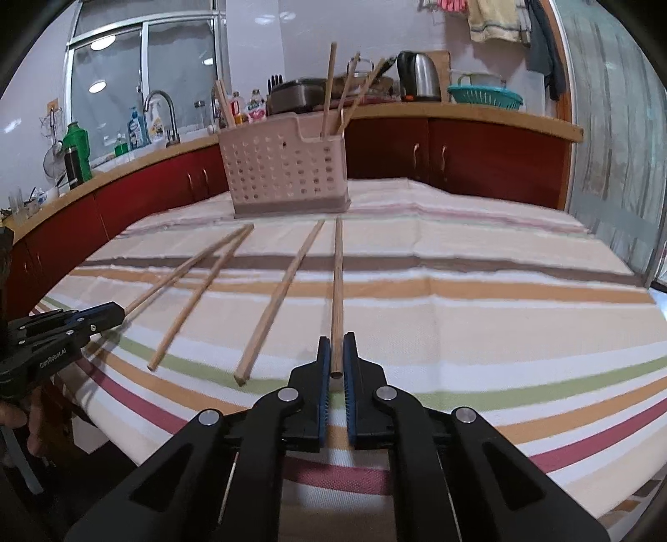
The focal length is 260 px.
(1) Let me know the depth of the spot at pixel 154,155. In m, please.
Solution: About 0.641 metres.
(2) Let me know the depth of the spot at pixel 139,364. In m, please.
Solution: About 0.140 metres.
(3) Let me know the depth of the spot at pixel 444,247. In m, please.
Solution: About 0.231 metres.
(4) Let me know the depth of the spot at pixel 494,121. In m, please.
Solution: About 0.422 metres.
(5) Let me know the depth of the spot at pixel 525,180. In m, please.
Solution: About 0.455 metres.
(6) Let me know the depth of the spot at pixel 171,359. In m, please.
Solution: About 0.145 metres.
